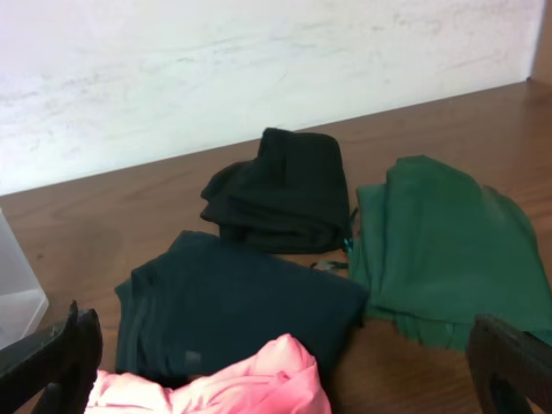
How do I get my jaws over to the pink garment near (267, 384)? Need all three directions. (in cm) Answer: Go 0.9cm left, 10.5cm down and 7.4cm forward.
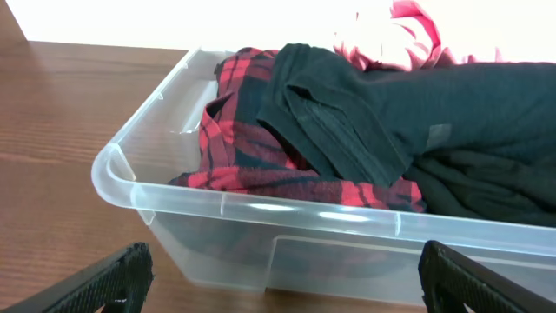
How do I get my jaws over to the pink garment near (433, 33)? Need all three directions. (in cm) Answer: Go 12.0cm right, 6.3cm up and 16.9cm forward.
